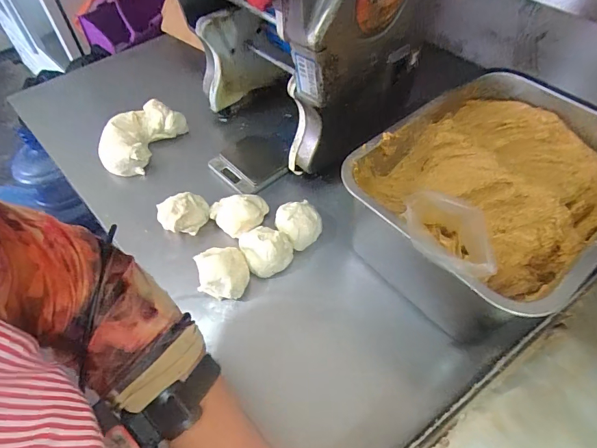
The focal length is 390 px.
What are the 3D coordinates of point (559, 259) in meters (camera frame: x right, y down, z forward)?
(0.297, 0.040, 0.443)

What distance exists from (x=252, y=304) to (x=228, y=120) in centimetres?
38.7

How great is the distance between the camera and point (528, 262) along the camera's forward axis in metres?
0.44

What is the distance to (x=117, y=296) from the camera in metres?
0.31

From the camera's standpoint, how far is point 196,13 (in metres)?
0.60

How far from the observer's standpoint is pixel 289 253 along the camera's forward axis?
0.55 m

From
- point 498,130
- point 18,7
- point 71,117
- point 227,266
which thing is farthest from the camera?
point 18,7

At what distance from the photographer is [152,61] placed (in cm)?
81.6

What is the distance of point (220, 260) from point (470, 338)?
1.072 feet

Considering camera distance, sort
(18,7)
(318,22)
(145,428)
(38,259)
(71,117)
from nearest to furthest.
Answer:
(38,259) → (145,428) → (318,22) → (71,117) → (18,7)

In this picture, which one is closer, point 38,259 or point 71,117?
point 38,259

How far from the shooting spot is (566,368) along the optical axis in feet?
1.39

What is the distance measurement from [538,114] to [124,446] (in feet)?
2.07

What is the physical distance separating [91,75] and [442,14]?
0.74 meters

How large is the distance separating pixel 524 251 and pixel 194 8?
1.862 ft

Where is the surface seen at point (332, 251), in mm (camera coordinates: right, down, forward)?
(49, 39, 562)

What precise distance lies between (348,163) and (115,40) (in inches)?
31.38

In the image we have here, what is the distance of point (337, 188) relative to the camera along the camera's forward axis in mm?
627

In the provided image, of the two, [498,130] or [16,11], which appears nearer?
[498,130]

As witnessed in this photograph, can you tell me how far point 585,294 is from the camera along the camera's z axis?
0.47 meters

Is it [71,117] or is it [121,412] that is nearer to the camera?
[121,412]

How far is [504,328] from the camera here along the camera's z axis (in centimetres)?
45.9

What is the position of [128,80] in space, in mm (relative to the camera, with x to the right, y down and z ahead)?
(-359, -303, 821)
